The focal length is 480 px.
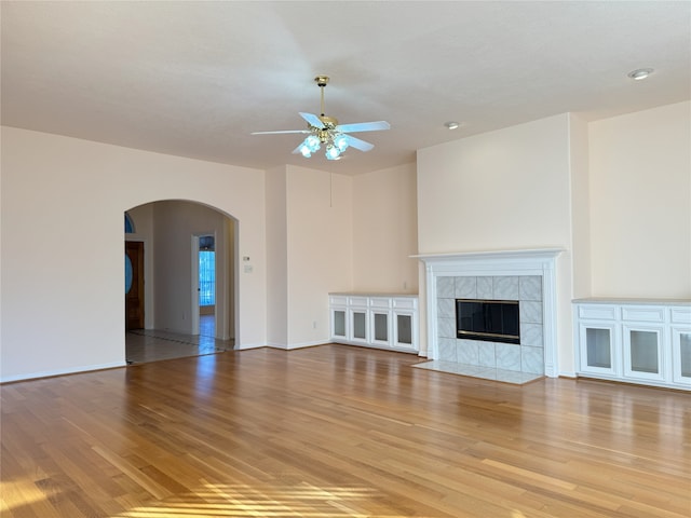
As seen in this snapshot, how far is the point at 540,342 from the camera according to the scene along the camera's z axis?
5484mm

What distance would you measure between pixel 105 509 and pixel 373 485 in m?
1.44

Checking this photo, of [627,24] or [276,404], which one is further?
[276,404]

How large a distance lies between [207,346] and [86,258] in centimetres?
264

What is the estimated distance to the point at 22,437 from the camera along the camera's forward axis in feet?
11.9

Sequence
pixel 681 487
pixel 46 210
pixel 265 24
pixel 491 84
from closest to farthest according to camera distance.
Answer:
pixel 681 487 < pixel 265 24 < pixel 491 84 < pixel 46 210

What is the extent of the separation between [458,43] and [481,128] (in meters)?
2.35

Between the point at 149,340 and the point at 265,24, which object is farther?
the point at 149,340

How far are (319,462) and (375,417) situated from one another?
1028 millimetres

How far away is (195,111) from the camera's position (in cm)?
503

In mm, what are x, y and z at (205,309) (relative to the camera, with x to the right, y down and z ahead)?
(-4248, 1525, 14500)

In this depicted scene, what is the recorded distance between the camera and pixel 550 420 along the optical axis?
384 centimetres

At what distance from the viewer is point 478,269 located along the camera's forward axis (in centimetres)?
596

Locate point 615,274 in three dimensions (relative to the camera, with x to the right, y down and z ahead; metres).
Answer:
(3.11, 0.18, 5.50)

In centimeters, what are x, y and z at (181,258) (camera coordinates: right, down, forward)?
(-341, -1, 994)

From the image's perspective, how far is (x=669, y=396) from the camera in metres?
4.49

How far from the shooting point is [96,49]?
361cm

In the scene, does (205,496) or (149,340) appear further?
(149,340)

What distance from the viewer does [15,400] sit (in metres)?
4.70

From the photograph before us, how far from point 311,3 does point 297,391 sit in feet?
11.7

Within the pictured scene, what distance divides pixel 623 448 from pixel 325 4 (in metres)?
3.52

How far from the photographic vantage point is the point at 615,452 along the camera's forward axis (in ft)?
10.3

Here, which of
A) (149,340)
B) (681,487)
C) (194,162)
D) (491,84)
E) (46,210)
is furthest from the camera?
(149,340)
